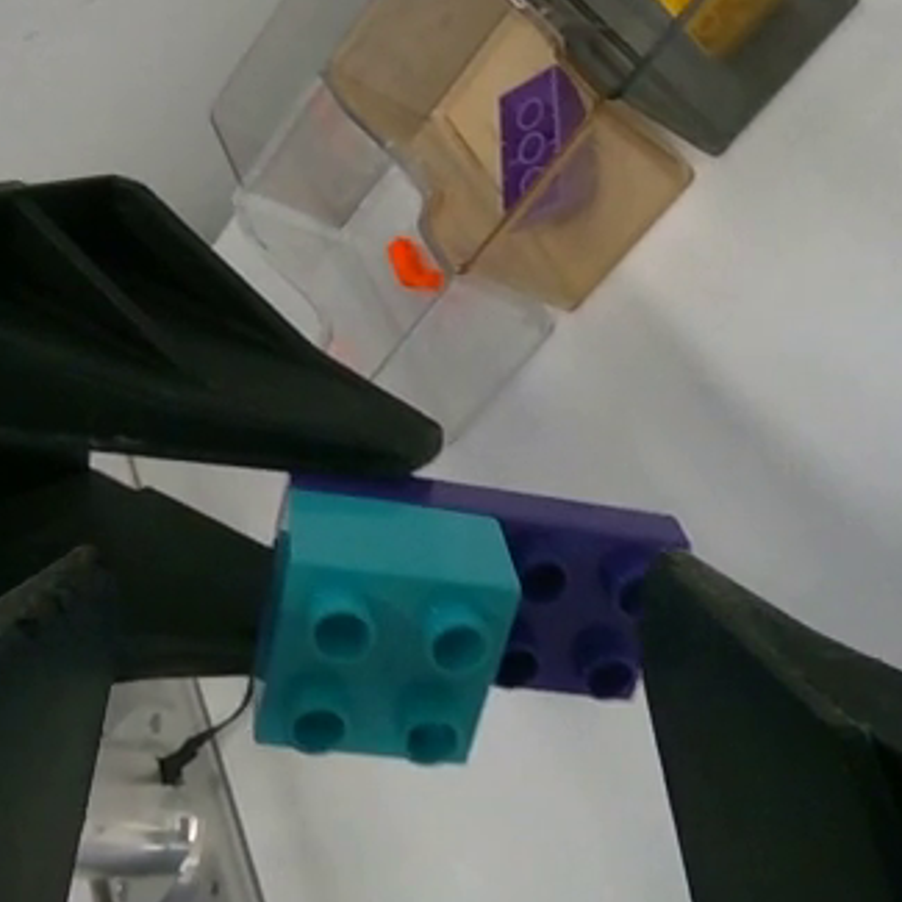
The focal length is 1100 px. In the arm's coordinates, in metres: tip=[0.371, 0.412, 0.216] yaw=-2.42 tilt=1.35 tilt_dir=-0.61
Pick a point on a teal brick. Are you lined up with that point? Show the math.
Teal brick: pixel (373, 634)
Going straight down, the gripper lands at: (376, 575)
Gap right in the picture ≈ 0.001 m
Gap up in the picture ≈ -0.008 m
Picture right, in the arm's axes = (cos(yaw), sin(yaw)) = (cos(-2.42), sin(-2.42)) = (-0.751, -0.661)
Picture up, in the arm's axes = (-sin(yaw), cos(yaw)) = (0.661, -0.751)
Move = gap right × picture right + gap up × picture up = 0.001 × (-0.751, -0.661) + (-0.008) × (0.661, -0.751) = (-0.006, 0.005) m
Goal = tip + move = (0.371, 0.412) + (-0.006, 0.005) = (0.365, 0.417) m
Distance to move = √((-0.006)² + 0.005²) = 0.008 m
Lined up (within 0.02 m)? 0.008 < 0.02, so yes
